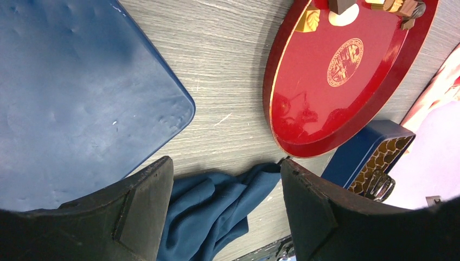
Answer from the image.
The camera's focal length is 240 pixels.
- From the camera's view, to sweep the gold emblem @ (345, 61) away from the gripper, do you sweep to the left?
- No
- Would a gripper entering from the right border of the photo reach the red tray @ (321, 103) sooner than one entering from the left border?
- Yes
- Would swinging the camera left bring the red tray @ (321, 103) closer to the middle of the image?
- No
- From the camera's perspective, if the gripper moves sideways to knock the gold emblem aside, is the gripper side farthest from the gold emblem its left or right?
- Left
